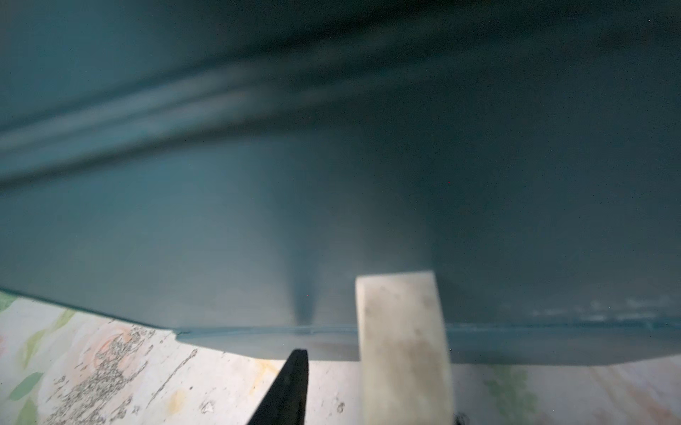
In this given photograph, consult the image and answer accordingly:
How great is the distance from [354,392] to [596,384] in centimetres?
11.8

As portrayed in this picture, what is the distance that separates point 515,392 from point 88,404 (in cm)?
27.5

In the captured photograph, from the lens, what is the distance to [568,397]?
11.3cm

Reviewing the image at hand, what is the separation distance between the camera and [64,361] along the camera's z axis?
0.192 meters

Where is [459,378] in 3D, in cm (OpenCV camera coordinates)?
(6.2, 7.9, 12.7)

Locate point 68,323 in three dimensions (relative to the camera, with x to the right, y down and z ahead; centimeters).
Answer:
(-24.5, 8.6, 21.2)

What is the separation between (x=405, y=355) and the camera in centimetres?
3.5

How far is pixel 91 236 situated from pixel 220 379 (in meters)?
0.148

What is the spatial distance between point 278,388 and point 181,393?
13.6 centimetres

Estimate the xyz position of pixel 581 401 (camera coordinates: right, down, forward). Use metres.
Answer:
(0.112, 0.080, 0.112)

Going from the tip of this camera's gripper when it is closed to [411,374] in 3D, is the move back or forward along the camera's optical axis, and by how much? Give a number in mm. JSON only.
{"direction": "back", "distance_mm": 59}

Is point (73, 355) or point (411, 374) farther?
point (73, 355)

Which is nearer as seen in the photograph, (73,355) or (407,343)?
(407,343)

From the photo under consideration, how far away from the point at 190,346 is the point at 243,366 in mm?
48

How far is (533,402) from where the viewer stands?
0.115 meters

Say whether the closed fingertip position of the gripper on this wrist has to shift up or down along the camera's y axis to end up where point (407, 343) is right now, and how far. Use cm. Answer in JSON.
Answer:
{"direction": "up", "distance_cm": 3.3}

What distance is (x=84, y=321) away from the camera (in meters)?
0.209

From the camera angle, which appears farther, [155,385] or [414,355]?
[155,385]

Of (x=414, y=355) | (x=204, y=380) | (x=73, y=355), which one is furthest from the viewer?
(x=73, y=355)

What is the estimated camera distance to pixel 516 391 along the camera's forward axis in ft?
0.390

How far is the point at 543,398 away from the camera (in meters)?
0.115

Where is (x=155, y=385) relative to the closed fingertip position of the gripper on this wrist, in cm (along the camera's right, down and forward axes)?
(-13.1, 5.6, 6.9)

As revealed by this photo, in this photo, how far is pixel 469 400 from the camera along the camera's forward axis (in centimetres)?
12.1

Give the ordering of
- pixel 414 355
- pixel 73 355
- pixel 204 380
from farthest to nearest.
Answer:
pixel 73 355 > pixel 204 380 > pixel 414 355

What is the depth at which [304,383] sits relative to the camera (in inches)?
3.48

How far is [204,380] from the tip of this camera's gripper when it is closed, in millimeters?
122

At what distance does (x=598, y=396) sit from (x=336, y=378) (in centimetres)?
12.7
